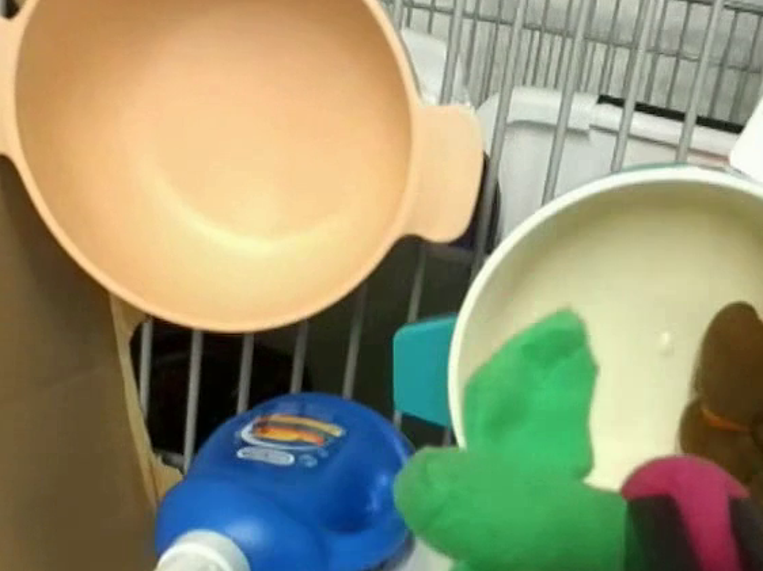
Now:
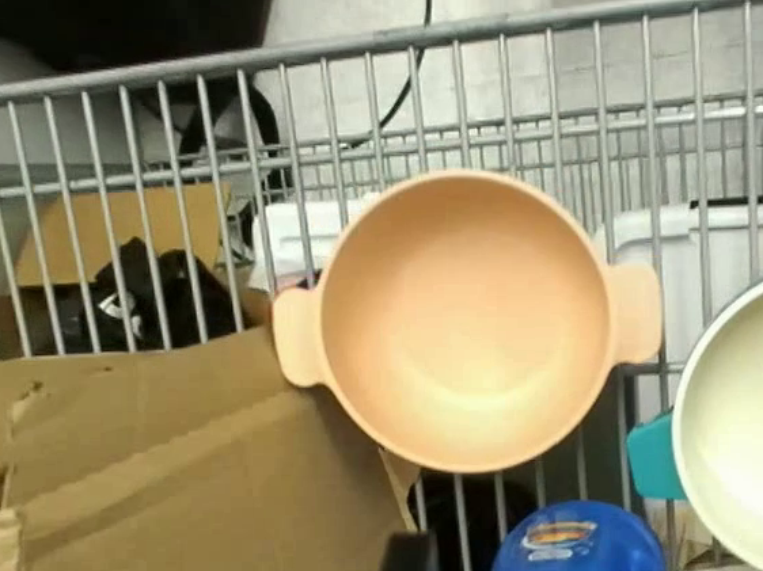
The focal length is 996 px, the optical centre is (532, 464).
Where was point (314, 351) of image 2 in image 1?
[0, 108]
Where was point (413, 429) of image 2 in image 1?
[134, 252]
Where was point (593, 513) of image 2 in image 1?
[349, 417]
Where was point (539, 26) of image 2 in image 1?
out of view
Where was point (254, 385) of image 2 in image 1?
out of view
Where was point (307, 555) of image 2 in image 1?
out of view
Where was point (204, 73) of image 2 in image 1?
out of view
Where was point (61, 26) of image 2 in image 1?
out of view
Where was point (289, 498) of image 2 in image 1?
out of view
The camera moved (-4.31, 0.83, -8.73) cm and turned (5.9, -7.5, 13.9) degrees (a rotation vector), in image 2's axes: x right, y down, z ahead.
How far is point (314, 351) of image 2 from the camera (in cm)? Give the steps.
Match in image 1: (0, 108)
Lens distortion: small
Without the rotation = (0, 108) rotated by (-5.9, 7.5, -13.9) degrees = (116, 347)
Disparity in x = 116 - 314 = -198 px
Pixels from centre = 116 - 532 = -416 px
Depth = (focal length · move right - pixels from centre · move ahead) / disparity = (996 · (-4.31) - (-416) · (-8.73)) / (-198) = (-4292.76 - 3631.68) / (-198) = -7924.44 / (-198) = 40.0 cm
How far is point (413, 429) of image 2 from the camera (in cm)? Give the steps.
Match in image 1: (134, 252)
Lens distortion: small
Without the rotation = (134, 252) rotated by (-5.9, 7.5, -13.9) degrees = (257, 444)
Disparity in x = 257 - 413 = -156 px
Pixels from centre = 257 - 532 = -275 px
Depth = (focal length · move right - pixels from centre · move ahead) / disparity = (996 · (-4.31) - (-275) · (-8.73)) / (-156) = (-4292.76 - 2400.75) / (-156) = -6693.51 / (-156) = 42.9 cm
